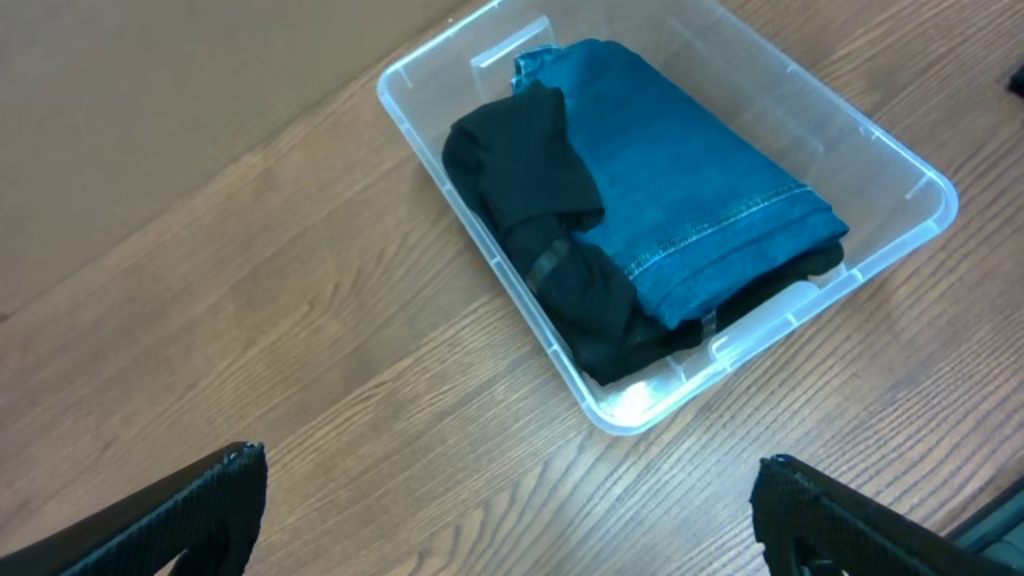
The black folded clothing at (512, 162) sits 41.6 cm from the camera.
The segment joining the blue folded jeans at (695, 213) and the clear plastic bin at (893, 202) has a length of 13.4 cm.
